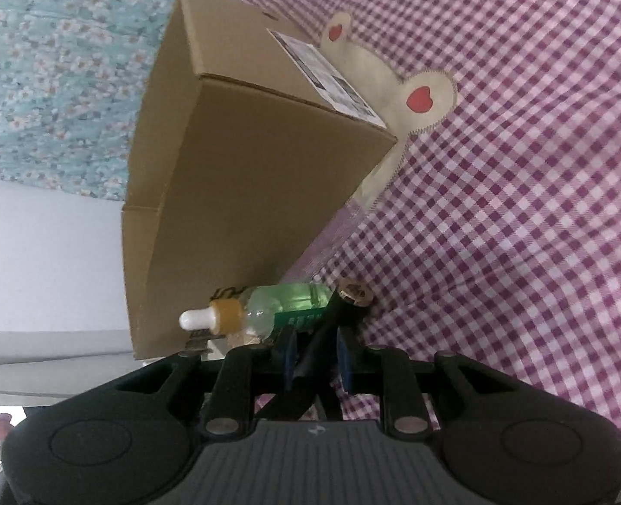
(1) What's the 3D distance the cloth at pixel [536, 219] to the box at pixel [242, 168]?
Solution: Roughly 5.1 in
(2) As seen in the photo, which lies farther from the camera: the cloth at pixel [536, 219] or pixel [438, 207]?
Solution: Pixel [438, 207]
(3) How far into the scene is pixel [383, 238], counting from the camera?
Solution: Roughly 6.9 in
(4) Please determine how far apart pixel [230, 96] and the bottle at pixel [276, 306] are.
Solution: Roughly 4.6 in
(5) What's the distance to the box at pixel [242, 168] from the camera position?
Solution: Roughly 5.6 in
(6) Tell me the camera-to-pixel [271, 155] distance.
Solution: Roughly 5.6 in
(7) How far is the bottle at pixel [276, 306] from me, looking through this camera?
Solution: Roughly 7.3 in
